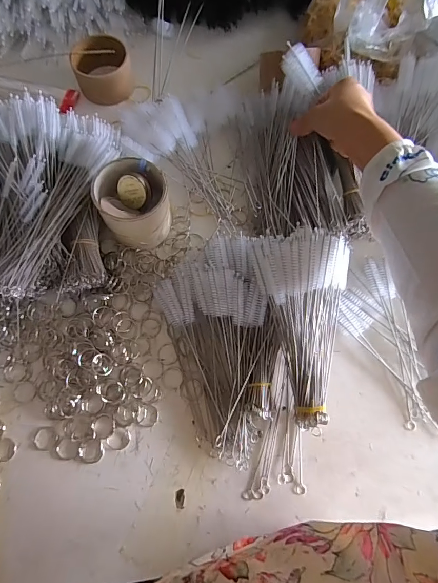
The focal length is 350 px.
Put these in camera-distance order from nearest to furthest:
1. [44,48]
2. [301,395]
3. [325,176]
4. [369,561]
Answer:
[369,561] → [301,395] → [325,176] → [44,48]

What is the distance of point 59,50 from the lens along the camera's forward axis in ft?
1.73

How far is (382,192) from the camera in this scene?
0.30 meters

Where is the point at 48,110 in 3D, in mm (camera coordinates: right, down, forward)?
(-193, -205, 394)

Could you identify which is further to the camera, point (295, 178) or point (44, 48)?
point (44, 48)

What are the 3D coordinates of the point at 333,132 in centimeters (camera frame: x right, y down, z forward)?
(12.4, -17.1, 37.6)

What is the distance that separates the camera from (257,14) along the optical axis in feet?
1.90

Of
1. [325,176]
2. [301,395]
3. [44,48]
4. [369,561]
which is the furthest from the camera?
[44,48]

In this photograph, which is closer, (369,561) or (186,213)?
(369,561)

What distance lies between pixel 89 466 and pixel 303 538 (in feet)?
0.76

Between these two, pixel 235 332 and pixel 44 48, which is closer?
pixel 235 332

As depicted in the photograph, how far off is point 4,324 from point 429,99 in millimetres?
602

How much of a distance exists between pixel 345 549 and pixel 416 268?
0.699ft

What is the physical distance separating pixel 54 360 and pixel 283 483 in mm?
289

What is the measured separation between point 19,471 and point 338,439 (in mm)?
350

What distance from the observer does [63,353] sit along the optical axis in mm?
399

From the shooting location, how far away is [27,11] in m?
0.50

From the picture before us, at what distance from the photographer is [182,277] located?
0.40 metres

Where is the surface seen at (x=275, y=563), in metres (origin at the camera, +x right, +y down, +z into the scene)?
(0.039, 0.191, 0.243)

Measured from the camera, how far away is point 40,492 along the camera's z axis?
36.5cm

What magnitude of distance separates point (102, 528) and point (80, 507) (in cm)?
3.1

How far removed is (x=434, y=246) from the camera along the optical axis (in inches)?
10.38

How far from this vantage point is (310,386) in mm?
368
